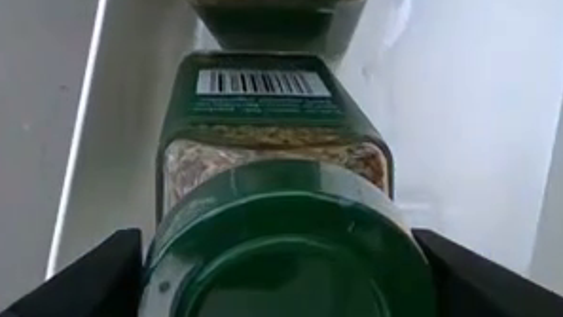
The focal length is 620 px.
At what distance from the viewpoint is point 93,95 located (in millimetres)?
136

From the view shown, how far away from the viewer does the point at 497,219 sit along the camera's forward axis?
206 millimetres

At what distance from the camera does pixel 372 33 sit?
20.7 cm

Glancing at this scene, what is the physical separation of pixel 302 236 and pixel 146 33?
99 millimetres

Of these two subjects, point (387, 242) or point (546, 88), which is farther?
point (546, 88)

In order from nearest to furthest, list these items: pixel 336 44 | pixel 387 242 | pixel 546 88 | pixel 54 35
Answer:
pixel 387 242
pixel 336 44
pixel 546 88
pixel 54 35

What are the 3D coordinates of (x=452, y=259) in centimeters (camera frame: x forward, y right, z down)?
(9.3, 2.5, 1.5)

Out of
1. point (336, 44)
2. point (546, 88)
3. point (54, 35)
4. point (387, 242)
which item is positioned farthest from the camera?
point (54, 35)

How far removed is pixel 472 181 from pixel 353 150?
0.114 metres

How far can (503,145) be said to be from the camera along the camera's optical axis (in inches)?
8.13

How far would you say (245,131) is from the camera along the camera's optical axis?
108mm

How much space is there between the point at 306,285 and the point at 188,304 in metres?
0.016

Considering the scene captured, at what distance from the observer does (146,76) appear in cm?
16.8

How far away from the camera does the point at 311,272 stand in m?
0.084

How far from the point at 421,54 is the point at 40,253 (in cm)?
98.1

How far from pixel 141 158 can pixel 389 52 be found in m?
0.089

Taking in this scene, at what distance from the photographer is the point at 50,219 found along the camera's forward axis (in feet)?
3.424

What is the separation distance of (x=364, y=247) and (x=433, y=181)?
0.128m

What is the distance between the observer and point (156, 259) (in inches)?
3.26

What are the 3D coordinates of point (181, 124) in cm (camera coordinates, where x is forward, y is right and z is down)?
(11.3, -1.9, -0.6)

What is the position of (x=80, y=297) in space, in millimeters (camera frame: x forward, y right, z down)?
(75, -25, 17)

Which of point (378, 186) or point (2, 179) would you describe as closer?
point (378, 186)

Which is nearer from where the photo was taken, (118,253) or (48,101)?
(118,253)
